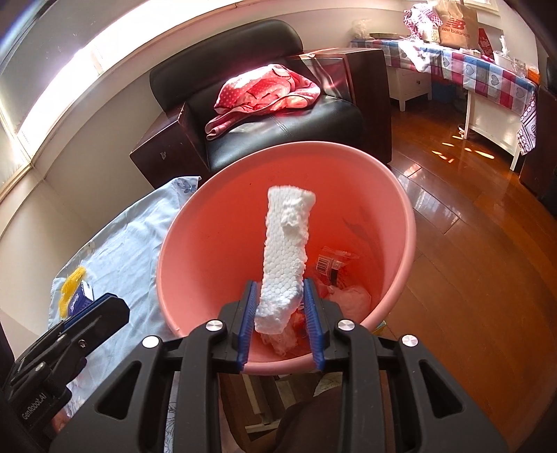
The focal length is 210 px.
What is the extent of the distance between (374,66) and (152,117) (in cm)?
114.4

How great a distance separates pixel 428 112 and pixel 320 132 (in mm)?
1140

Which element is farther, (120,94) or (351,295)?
(120,94)

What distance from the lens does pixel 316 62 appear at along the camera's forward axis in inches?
25.48

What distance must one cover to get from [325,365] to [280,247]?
7.8 cm

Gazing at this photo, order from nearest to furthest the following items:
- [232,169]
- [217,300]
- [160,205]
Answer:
[217,300] → [232,169] → [160,205]

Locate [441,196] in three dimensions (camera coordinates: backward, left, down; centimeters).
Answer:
(-67.8, -65.5, -13.5)

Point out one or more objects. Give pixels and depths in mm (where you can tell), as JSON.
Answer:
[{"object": "white foam strip", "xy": [285, 251], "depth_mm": 129}, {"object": "pink basin", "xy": [407, 216], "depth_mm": 123}, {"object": "checked-cloth table", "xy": [480, 66]}]

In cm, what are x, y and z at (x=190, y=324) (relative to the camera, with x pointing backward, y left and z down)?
(-14.4, 6.8, 7.3)

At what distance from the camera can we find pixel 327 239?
1.002ft

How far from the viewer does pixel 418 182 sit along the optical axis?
29.77 inches

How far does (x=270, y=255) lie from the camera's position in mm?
130

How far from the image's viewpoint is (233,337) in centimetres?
7.6

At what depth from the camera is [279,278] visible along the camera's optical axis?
122mm

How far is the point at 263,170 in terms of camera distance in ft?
0.813

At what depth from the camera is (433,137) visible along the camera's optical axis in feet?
2.971

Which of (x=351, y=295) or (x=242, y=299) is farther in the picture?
(x=351, y=295)

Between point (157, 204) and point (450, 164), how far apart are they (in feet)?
3.769
